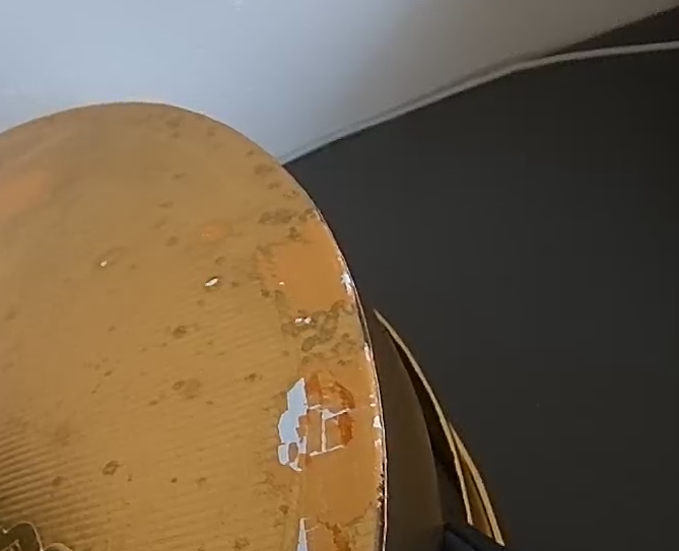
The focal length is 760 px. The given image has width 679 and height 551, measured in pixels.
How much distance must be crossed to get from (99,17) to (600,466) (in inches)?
13.62

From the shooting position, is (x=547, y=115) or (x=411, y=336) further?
(x=547, y=115)

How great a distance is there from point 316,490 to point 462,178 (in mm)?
305

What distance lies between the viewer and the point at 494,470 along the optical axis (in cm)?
25.8

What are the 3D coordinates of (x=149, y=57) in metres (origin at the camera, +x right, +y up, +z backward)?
(-0.106, 0.130, -0.422)

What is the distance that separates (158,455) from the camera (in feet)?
0.38

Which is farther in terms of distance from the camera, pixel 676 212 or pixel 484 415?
pixel 676 212

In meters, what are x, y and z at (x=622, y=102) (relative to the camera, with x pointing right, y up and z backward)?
(0.154, 0.094, -0.382)

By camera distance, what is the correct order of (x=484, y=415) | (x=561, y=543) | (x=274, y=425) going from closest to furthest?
(x=274, y=425)
(x=561, y=543)
(x=484, y=415)

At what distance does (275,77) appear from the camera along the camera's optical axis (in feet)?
1.44

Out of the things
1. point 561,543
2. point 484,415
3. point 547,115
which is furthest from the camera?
point 547,115

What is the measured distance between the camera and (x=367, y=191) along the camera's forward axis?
0.41 m

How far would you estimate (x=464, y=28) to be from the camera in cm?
42.9

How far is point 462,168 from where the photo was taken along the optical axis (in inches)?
15.54

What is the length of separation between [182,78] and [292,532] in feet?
1.23

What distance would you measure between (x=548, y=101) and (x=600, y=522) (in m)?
0.25

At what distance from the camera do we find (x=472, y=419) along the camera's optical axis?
0.909 feet

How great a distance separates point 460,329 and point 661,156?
0.14 metres

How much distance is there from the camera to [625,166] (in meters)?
0.35

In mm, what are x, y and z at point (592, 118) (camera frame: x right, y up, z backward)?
(136, 85, -383)

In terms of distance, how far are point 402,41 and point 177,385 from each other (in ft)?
1.16

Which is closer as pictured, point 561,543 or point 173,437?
point 173,437

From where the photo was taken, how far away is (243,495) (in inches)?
4.19
